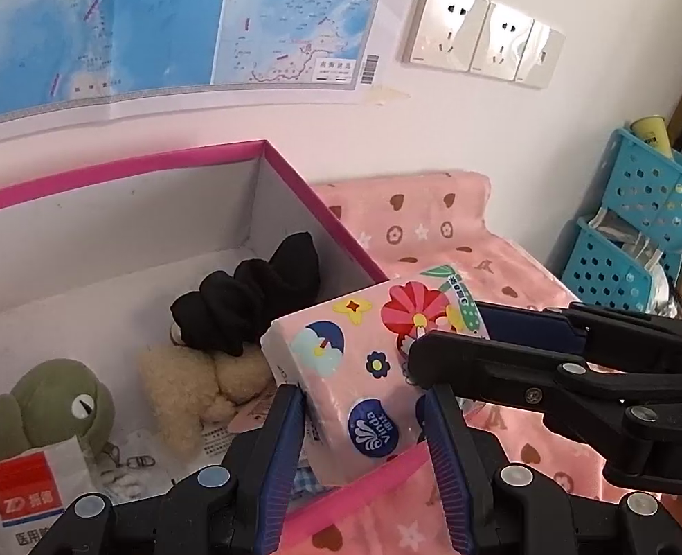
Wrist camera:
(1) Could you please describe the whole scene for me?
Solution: A black gripper holds a colourful pink package at the edge of an open, pink-rimmed box containing a green plush toy, a fluffy beige item, a black gathered fabric item and some packets. The box sits on a pink patterned cloth beside a white wall with a map and electrical sockets. Blue plastic baskets stand at the right, with a yellow item in the upper one.
(2) Tell me the distance from the viewpoint to the surface at (x=611, y=519). (Unit: centimetres) No need to be exact. Leave out the unit.
Solution: 6
(3) From the camera's point of view, is the surface at (x=446, y=23) or the surface at (x=96, y=328) farther away?
Solution: surface at (x=446, y=23)
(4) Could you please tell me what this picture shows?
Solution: A black gripper is holding a pink, flower-decorated Vinda package over an open box with a pink rim that contains soft toys and other small items.
(5) How far away does the plush frog near (x=33, y=409) sit from the point where this was shot in centimetres? No need to be exact. Leave out the unit.
Solution: 17
(6) Please tell me the depth of the pink box near (x=75, y=177) as seen from the camera. (Unit: centimetres) No need to be exact. Leave out the unit.
Solution: 24
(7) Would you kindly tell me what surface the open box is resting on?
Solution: It is resting on a pink cloth patterned with hearts and stars.
